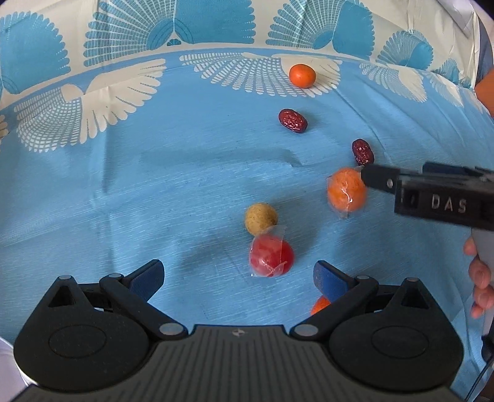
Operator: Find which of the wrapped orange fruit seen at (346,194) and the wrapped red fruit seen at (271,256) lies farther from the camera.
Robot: the wrapped orange fruit
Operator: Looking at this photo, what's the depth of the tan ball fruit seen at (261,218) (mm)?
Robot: roughly 166 mm
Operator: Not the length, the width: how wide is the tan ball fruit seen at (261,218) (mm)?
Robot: roughly 26 mm
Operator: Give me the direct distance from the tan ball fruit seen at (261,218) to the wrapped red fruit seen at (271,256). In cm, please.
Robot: roughly 3.0 cm
